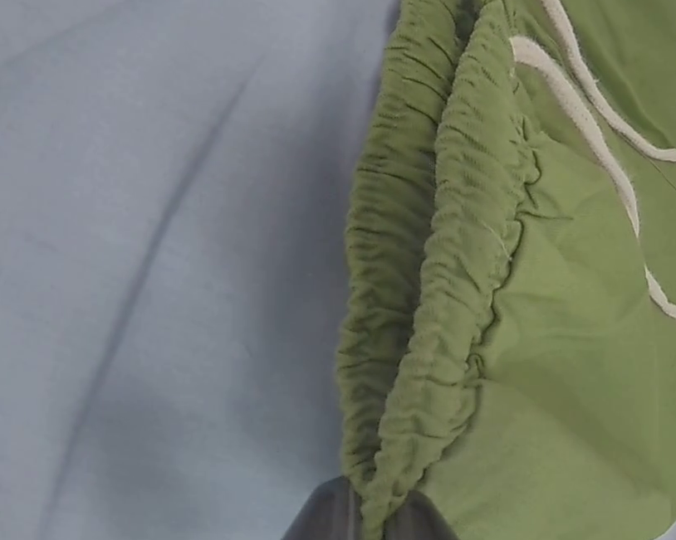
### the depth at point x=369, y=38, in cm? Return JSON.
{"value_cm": 12.6}

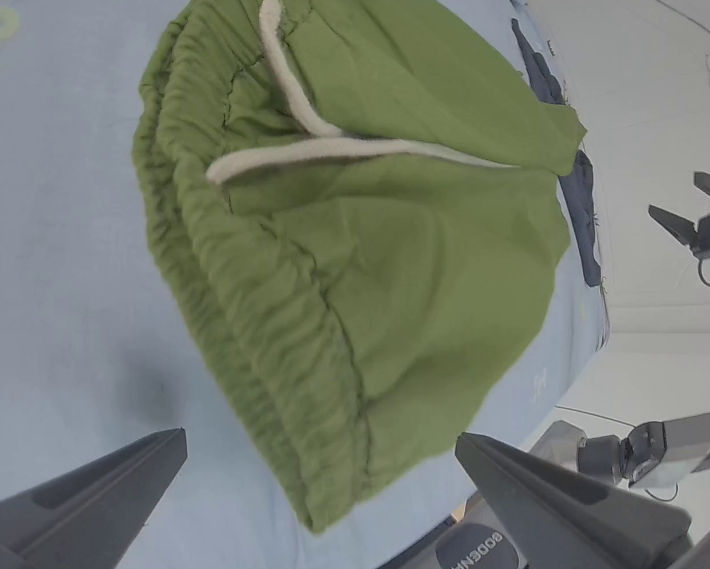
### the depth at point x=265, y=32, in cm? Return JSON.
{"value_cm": 7.3}

